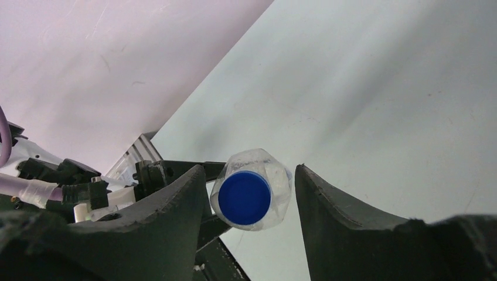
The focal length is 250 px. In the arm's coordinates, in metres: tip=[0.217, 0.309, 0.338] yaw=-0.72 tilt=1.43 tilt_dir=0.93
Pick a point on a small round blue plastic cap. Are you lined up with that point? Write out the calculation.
Small round blue plastic cap: at (244, 197)
Where the gripper would land if it went straight down: (249, 171)
Error right in the picture ≈ 0.000 m
Error up in the picture ≈ -0.018 m
Picture right, in the arm's axes = (cos(yaw), sin(yaw)) = (cos(-0.72), sin(-0.72)) = (0.752, -0.659)
Picture up, in the arm's axes = (-sin(yaw), cos(yaw)) = (0.659, 0.752)
Move = error right × picture right + error up × picture up = 0.000 × (0.752, -0.659) + (-0.018) × (0.659, 0.752) = (-0.012, -0.014) m
Goal = tip + move = (0.217, 0.309) + (-0.012, -0.014) = (0.205, 0.295) m
Distance to move = √((-0.012)² + (-0.014)²) = 0.018 m
Lined up (within 0.02 m)? 0.018 < 0.02, so yes
